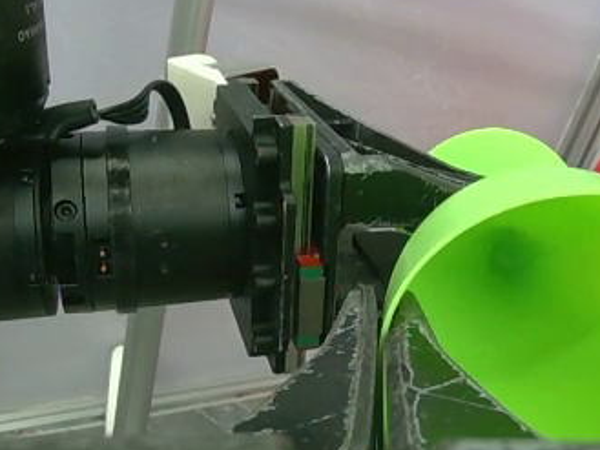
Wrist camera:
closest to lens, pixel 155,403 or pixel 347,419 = pixel 347,419
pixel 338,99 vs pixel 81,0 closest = pixel 81,0
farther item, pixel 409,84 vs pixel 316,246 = pixel 409,84
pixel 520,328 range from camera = 18.3cm
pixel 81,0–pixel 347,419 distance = 51.9cm
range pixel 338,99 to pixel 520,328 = 51.1cm
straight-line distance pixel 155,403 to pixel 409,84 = 39.7cm
